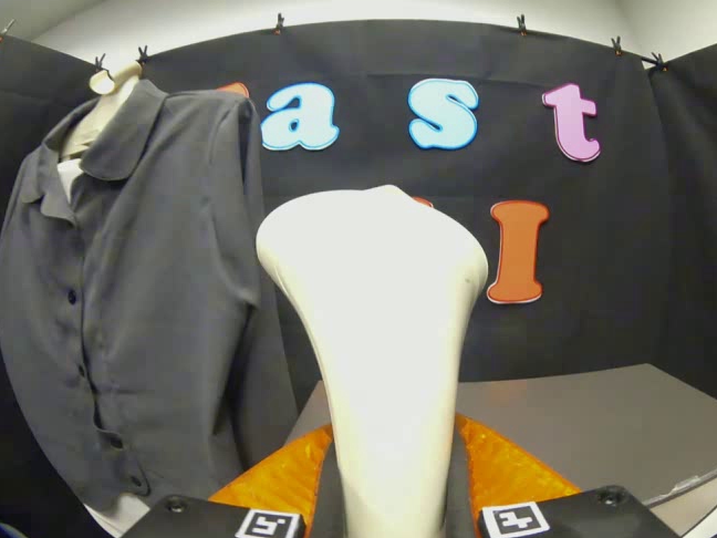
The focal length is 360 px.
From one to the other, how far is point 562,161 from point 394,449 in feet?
3.630

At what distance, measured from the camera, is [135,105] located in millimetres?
303

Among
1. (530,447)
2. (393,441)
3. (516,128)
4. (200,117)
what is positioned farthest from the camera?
(516,128)

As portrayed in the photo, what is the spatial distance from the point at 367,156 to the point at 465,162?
0.901ft

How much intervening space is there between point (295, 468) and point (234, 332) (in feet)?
0.703

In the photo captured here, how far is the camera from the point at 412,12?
3.994 ft

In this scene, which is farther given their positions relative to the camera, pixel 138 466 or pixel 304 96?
pixel 304 96

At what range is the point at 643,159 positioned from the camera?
0.879 meters

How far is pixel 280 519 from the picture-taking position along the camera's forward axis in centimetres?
6.4

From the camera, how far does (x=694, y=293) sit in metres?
0.776

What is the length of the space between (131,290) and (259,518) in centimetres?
32.6

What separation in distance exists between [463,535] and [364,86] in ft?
3.739

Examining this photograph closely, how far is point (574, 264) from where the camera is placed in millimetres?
935

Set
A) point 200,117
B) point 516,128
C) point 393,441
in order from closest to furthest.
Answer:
point 393,441 < point 200,117 < point 516,128

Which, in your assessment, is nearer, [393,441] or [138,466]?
[393,441]

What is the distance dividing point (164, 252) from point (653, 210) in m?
1.293

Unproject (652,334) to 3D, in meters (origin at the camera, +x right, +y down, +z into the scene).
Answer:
(0.968, 0.254, 0.895)

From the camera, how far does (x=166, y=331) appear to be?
12.06 inches

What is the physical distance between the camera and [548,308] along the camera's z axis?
95.1 cm

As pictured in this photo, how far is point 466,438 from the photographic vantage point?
11.3 cm

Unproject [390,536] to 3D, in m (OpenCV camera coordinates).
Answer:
(0.006, 0.091, 0.079)

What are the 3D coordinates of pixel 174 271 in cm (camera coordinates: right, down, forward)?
(-17.4, 0.3, 31.0)

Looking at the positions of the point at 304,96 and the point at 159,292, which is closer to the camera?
the point at 159,292
